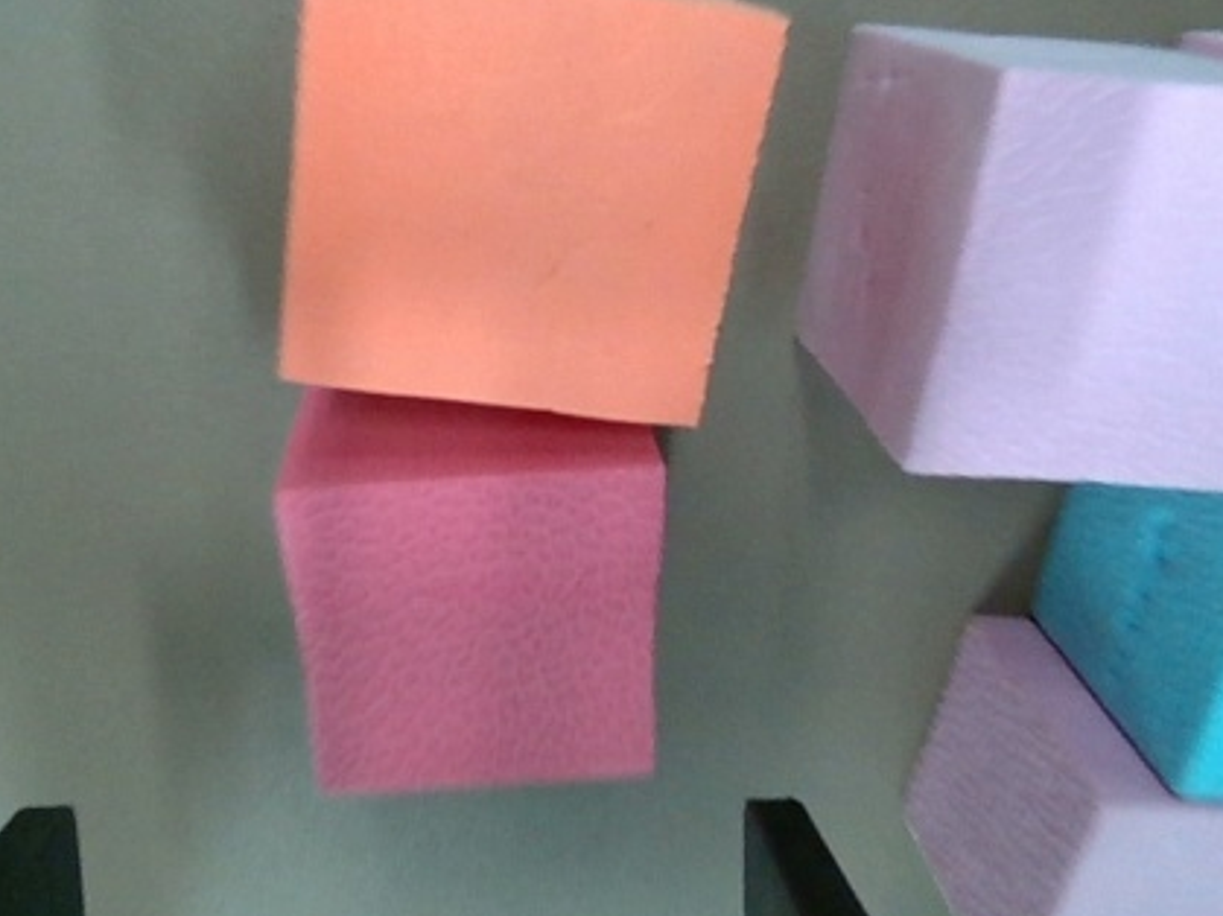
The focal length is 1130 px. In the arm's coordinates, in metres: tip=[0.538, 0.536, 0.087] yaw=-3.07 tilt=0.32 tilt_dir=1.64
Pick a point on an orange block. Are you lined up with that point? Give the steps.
Orange block: pixel (529, 135)
Spot straight below the gripper: (417, 759)
Error right in the picture ≈ 0.018 m
Error up in the picture ≈ 0.093 m
Picture right, in the arm's axes = (cos(yaw), sin(yaw)) = (cos(-3.07), sin(-3.07)) = (-0.997, -0.072)
Picture up, in the arm's axes = (-sin(yaw), cos(yaw)) = (0.072, -0.997)
Move = error right · picture right + error up · picture up = 0.018 · (-0.997, -0.072) + 0.093 · (0.072, -0.997) = (-0.011, -0.094) m
Goal = tip + move = (0.538, 0.536) + (-0.011, -0.094) = (0.527, 0.442) m
Distance to move = √((-0.011)² + (-0.094)²) = 0.095 m
Lined up (within 0.02 m)? 0.095 ≥ 0.02, so no
